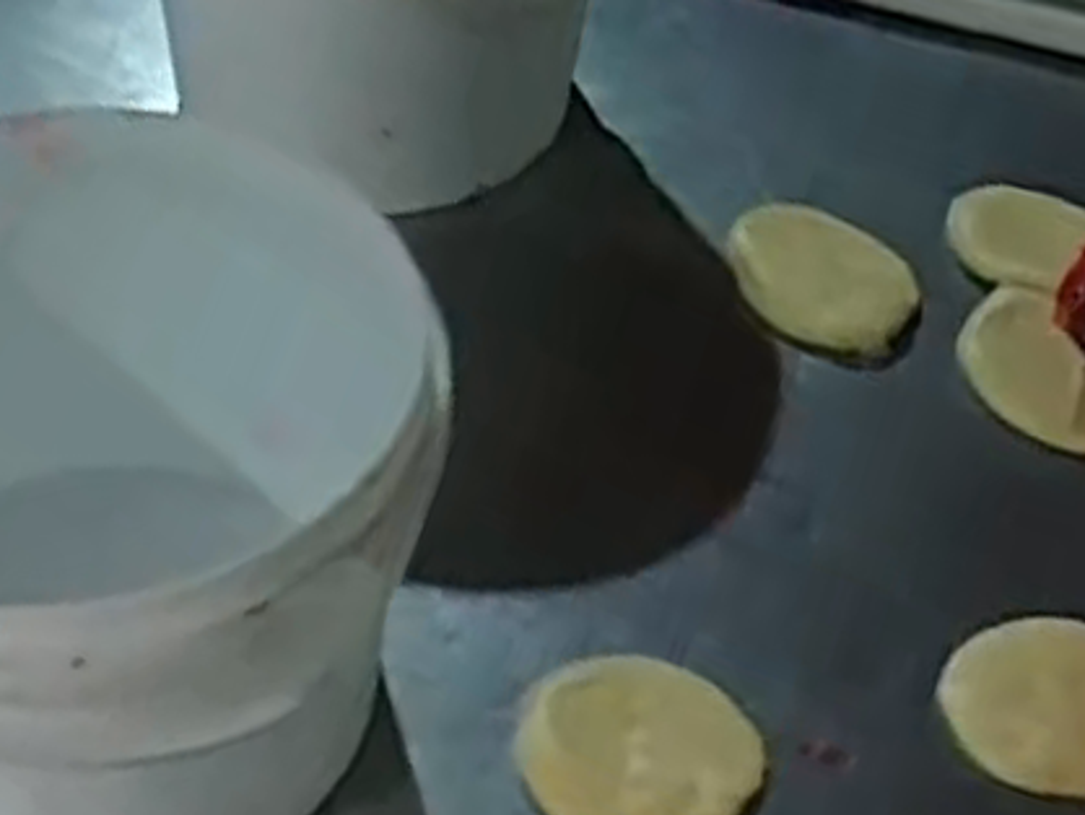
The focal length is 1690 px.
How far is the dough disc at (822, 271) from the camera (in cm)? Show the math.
Edges: (729, 229), (907, 326)
True span: about 8.9 cm
Apparent span = sqrt((907 - 729)^2 + (326 - 229)^2) = 203 px
Distance = focal length * true span / apparent span = 1690 * 8.9 / 203 = 74.1 cm
